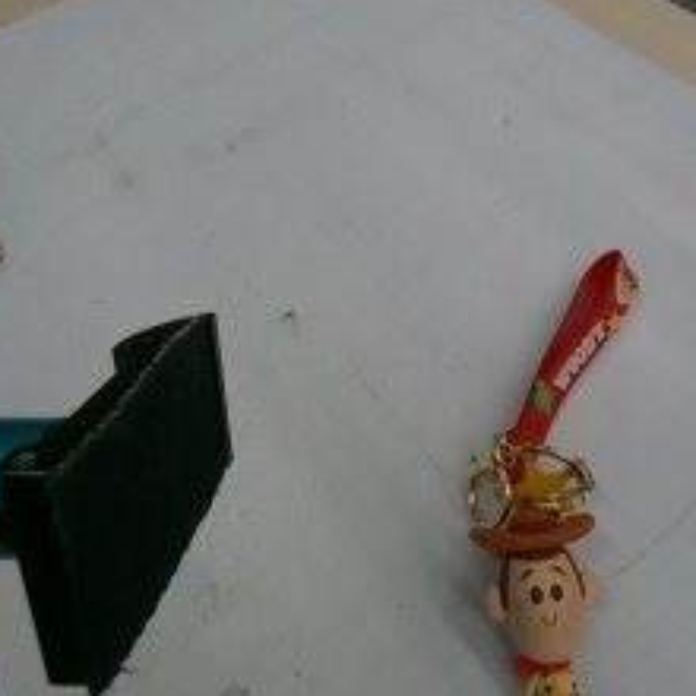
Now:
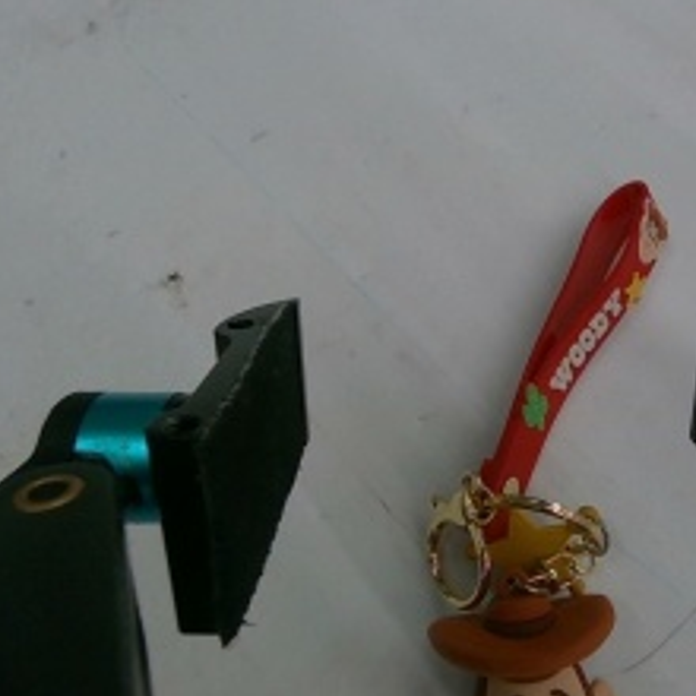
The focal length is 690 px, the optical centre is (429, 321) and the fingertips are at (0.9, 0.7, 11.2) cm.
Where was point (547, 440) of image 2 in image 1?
[553, 421]
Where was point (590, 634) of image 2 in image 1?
[578, 530]
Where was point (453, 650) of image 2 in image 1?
[486, 543]
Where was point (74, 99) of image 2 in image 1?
[219, 196]
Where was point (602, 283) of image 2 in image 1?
[590, 316]
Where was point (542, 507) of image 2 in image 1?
[548, 451]
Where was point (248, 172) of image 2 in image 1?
[342, 245]
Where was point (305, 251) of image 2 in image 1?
[382, 298]
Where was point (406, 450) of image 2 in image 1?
[452, 430]
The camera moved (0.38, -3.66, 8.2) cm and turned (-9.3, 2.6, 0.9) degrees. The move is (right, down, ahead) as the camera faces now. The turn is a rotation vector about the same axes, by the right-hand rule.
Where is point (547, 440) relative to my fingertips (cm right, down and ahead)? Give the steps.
In image 1: (553, 421)
Lens distortion: small
Corrected for the turn = (553, 421) rotated by (9.3, -2.6, -0.9) degrees = (520, 306)
Parallax in y = 306 - 440 = -134 px
Pixels from centre = 306 - 321 = -15 px
Depth = (focal length * move down - pixels from centre * move ahead) / parallax = (690 * (-3.66) - (-15) * 8.2) / (-134) = (-2525.4 - (-123)) / (-134) = -2402.4 / (-134) = 17.9 cm
Right of the camera = (x - centre x) * depth / focal length = (547 - 429) * 17.9 / 690 = 3.1 cm
Down from the camera = (y - centre y) * depth / focal length = (440 - 321) * 17.9 / 690 = 3.1 cm
Offset = (right, down, depth) - fingertips = (3.1, 3.1, 17.9) - (0.9, 0.7, 11.2) = (2.2, 2.4, 6.7) cm
Between the fingers? no
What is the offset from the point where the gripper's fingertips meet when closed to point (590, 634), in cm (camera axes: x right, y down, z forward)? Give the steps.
In image 1: (578, 530)
Lens distortion: small
Corrected for the turn = (578, 530) rotated by (9.3, -2.6, -0.9) degrees = (543, 409)
Parallax in y = 409 - 634 = -225 px
Pixels from centre = 409 - 321 = 88 px
Depth = (focal length * move down - pixels from centre * move ahead) / parallax = (690 * (-3.66) - 88 * 8.2) / (-225) = (-2525.4 - 721.6) / (-225) = -3247 / (-225) = 14.4 cm
Right of the camera = (x - centre x) * depth / focal length = (590 - 429) * 14.4 / 690 = 3.4 cm
Down from the camera = (y - centre y) * depth / focal length = (634 - 321) * 14.4 / 690 = 6.5 cm
Offset = (right, down, depth) - fingertips = (3.4, 6.5, 14.4) - (0.9, 0.7, 11.2) = (2.5, 5.8, 3.2) cm
Between the fingers? no
